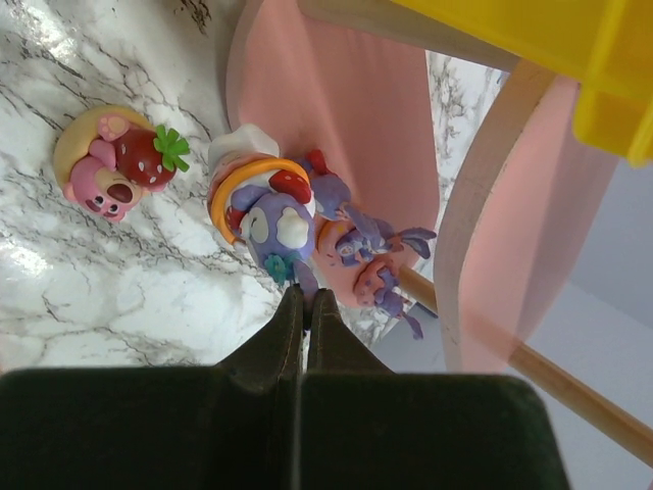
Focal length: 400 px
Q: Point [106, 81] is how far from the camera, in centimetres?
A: approx. 21.7 centimetres
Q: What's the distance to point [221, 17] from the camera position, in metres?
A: approx. 0.240 metres
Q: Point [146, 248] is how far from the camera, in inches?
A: approx. 11.3 inches
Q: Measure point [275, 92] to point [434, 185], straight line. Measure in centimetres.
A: approx. 25.6 centimetres
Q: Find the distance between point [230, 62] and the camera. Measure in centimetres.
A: approx. 24.0 centimetres
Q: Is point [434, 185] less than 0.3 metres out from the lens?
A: no
